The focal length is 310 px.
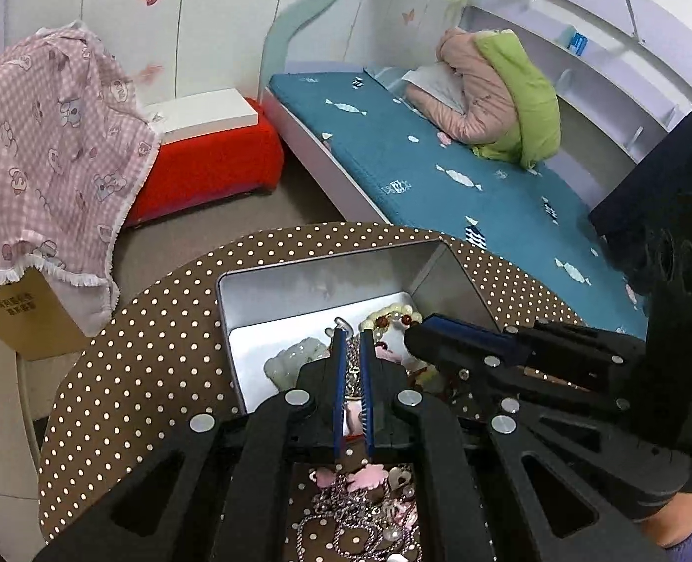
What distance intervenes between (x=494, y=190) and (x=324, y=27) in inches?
40.12

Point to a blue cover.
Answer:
(451, 180)

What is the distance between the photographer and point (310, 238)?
0.255m

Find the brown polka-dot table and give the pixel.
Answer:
(153, 364)

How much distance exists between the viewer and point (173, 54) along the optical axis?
0.781 metres

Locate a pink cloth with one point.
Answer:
[39,140]

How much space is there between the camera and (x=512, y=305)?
0.267 m

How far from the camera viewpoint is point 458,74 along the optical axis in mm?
1003

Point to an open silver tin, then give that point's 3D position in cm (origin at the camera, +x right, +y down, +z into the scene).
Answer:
(322,280), at (-1.4, 0.0, 18.4)

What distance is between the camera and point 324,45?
1.085 m

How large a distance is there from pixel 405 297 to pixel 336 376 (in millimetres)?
153

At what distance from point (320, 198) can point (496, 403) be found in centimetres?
131.7

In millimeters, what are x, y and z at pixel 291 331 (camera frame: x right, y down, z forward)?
(-37, 34, 202)

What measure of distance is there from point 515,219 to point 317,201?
82.6 centimetres

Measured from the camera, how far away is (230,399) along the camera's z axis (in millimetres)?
169

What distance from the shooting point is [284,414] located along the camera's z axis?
7.5cm

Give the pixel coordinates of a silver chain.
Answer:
(352, 373)

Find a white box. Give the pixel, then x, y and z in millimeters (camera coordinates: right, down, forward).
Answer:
(210, 113), at (-495, -594, 901)

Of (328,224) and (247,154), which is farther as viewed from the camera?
(247,154)

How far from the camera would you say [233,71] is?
3.257ft

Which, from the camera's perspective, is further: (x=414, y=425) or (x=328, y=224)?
(x=328, y=224)

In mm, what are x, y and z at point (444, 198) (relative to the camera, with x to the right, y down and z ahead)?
(286, -235, 828)

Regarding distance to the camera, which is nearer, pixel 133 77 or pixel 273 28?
pixel 133 77
